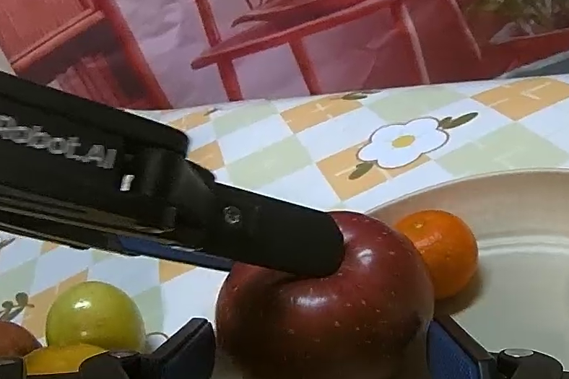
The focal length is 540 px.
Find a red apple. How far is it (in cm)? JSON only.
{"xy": [326, 343], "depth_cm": 12.7}
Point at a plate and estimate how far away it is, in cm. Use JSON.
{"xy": [562, 238], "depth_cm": 19.1}
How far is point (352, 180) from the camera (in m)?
0.309
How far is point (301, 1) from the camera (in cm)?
83.2
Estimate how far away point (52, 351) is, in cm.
17.7
